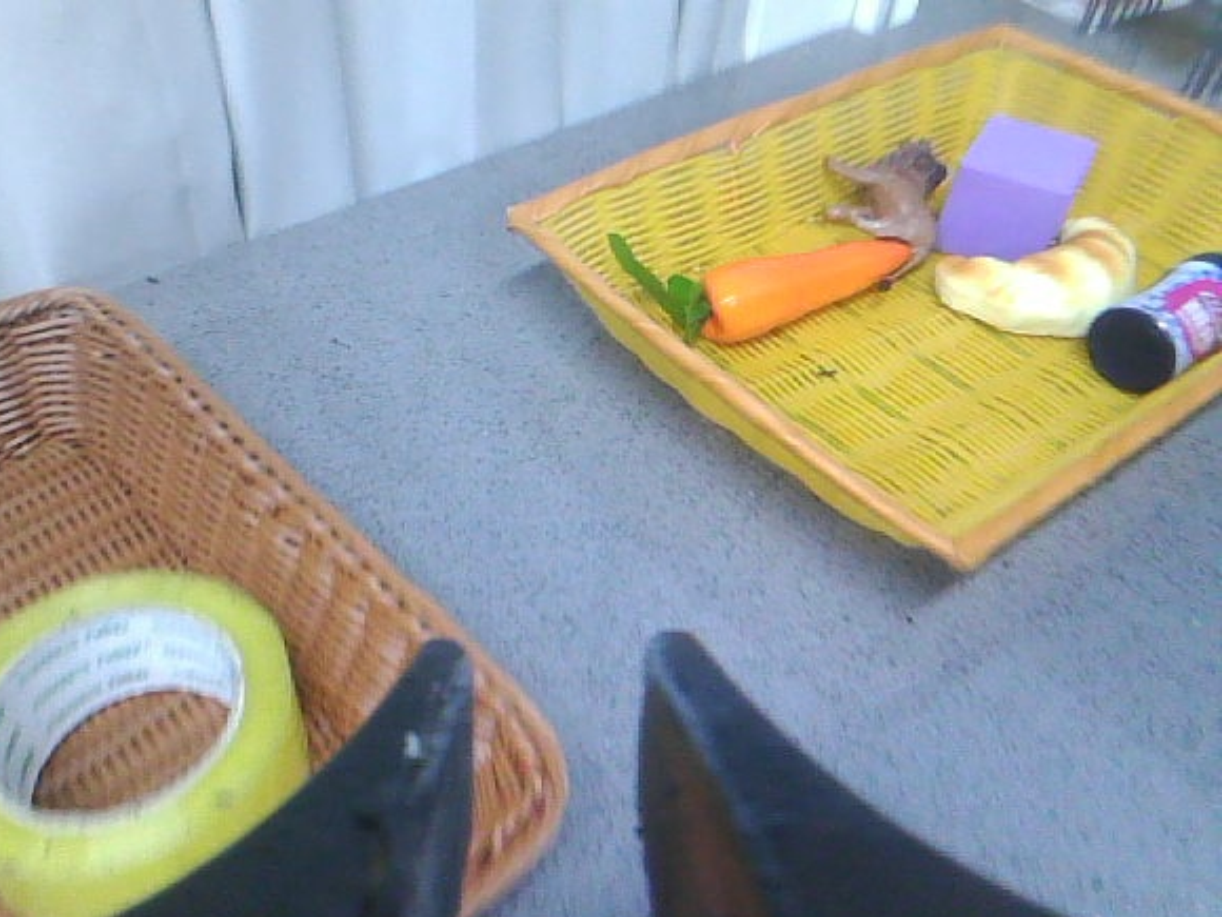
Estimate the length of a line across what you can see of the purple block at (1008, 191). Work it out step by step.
Physical size ≈ 6.1 cm
Edges: (957, 172), (1067, 214)
Size in pixels = sqrt((1067 - 957)^2 + (214 - 172)^2) = 118 px
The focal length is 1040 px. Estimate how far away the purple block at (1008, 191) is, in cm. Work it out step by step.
Depth = focal length * physical size / size in pixels = 1040 * 6.1 / 118 = 53.8 cm
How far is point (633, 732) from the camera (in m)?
0.40
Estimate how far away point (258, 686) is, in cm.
33.0
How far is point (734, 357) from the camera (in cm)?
54.0
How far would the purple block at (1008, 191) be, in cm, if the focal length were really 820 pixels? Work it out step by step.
Depth = focal length * physical size / size in pixels = 820 * 6.1 / 118 = 42.4 cm
